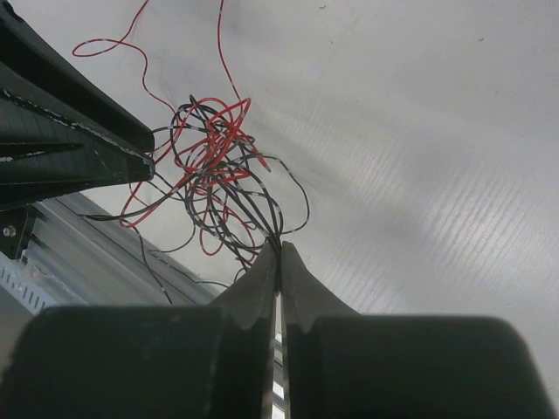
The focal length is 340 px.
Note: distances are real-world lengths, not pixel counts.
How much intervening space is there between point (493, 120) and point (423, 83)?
5.4cm

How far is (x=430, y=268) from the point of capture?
254mm

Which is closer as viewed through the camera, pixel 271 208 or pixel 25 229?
pixel 271 208

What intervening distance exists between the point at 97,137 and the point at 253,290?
118 mm

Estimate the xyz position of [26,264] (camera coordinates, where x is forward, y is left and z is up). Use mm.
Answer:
(397, 305, -64)

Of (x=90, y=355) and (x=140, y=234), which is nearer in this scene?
(x=90, y=355)

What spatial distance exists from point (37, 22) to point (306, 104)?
32.1cm

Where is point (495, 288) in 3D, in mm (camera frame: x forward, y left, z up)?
(240, -151, -56)

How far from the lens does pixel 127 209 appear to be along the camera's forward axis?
1.126 ft

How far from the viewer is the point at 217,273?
0.31 meters

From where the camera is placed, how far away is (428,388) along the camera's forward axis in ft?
0.09

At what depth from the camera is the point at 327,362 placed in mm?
30

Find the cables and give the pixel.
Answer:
[214,166]

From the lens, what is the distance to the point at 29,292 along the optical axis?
40.0 centimetres

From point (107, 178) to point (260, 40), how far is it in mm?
188

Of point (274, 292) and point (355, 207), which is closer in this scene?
point (274, 292)

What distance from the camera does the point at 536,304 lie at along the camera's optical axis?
23.3 centimetres

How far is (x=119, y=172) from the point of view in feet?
0.56
